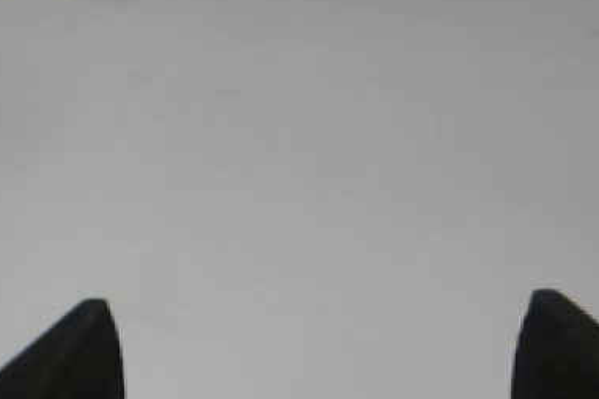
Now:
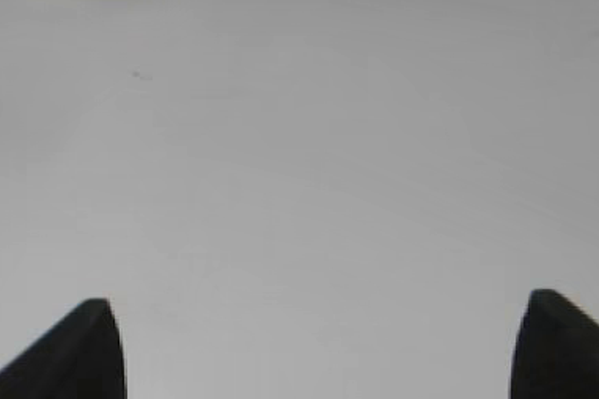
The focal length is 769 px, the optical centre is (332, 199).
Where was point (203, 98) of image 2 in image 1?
[200, 97]
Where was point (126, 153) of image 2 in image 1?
[122, 153]
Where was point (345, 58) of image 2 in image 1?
[342, 58]
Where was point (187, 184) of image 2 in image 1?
[184, 184]
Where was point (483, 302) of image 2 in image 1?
[480, 303]
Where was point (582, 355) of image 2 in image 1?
on the gripper
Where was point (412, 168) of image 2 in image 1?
[409, 168]
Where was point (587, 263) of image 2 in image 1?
[584, 263]
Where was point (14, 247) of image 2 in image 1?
[10, 247]
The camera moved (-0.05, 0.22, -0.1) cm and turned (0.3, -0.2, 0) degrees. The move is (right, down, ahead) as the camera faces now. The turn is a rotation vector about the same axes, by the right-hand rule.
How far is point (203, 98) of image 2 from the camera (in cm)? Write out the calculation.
Match in image 1: (200, 97)
Lens distortion: small
Without the rotation = (200, 97) rotated by (-0.3, 0.2, 0) degrees = (203, 101)
Parallax in y = 101 - 98 = 3 px, too small to triangulate
Depth by eye ≈ 45.2 cm
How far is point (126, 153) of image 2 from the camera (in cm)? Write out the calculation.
Match in image 1: (122, 153)
Lens distortion: small
Without the rotation = (122, 153) rotated by (-0.3, 0.2, 0) degrees = (125, 157)
Parallax in y = 157 - 153 = 4 px, too small to triangulate
Depth by eye ≈ 42.4 cm
